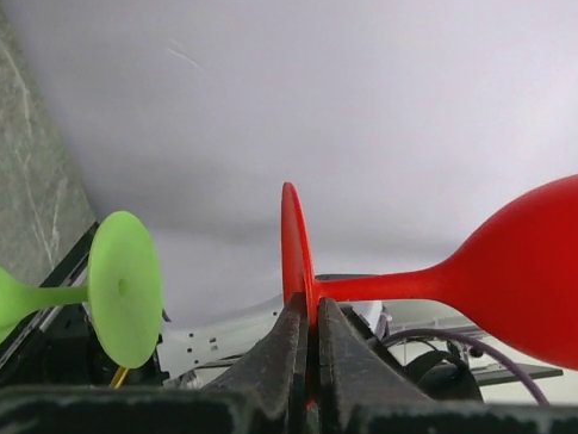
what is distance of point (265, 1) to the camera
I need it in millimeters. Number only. 661
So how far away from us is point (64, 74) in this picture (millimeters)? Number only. 718
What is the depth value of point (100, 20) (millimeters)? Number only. 682
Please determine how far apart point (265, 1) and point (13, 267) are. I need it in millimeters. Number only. 473
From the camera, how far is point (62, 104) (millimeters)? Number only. 737
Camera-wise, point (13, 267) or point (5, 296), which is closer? point (5, 296)
